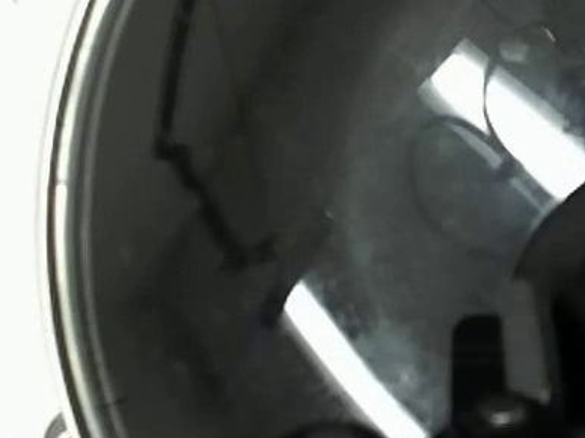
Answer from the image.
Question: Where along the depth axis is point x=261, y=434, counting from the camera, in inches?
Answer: 9.6 in

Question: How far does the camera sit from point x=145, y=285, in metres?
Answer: 0.238 m

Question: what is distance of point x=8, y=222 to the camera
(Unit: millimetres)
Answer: 364 mm

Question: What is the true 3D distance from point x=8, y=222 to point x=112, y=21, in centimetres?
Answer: 15.4 cm

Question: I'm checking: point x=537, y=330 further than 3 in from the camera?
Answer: yes

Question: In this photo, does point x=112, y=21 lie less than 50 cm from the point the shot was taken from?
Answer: yes

